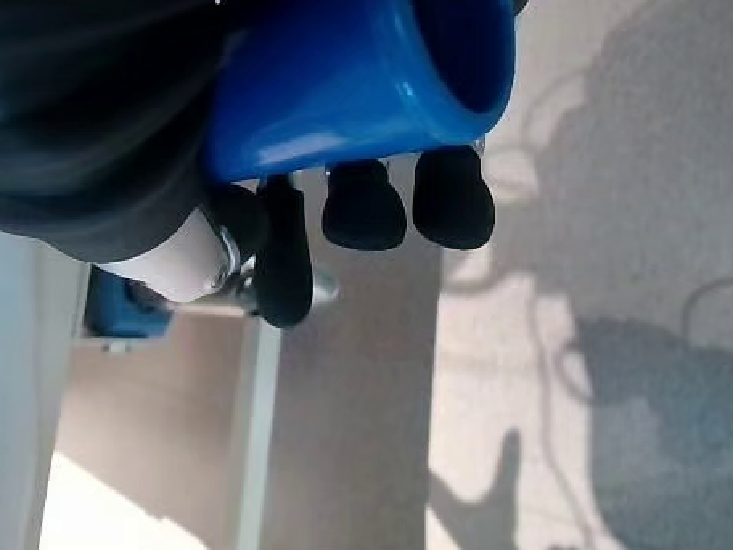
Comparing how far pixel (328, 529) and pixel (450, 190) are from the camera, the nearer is pixel (450, 190).
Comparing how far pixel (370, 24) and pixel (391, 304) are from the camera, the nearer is pixel (370, 24).
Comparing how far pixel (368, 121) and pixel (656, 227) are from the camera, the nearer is pixel (368, 121).
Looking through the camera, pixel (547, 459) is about 55 cm away.
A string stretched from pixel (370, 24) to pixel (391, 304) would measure 60 cm.
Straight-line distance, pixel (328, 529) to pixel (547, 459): 29 cm.
